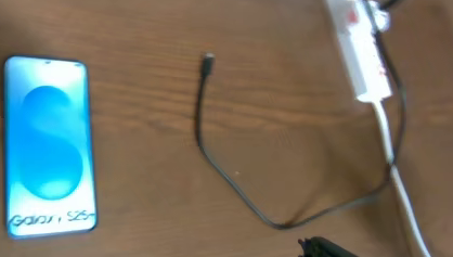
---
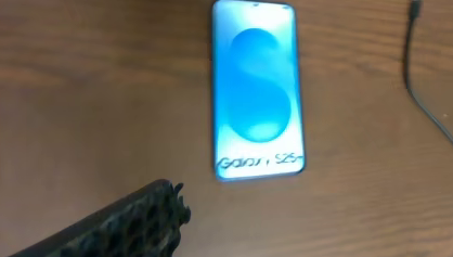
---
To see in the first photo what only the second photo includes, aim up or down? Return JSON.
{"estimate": "down"}
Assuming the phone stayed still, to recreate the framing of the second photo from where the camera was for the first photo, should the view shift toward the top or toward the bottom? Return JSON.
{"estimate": "toward the bottom"}
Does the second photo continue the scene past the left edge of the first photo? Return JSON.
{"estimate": "yes"}
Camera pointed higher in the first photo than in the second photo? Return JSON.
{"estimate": "yes"}
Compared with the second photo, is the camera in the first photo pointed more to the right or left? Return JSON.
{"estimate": "right"}
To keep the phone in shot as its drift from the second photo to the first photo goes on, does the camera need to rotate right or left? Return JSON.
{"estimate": "left"}
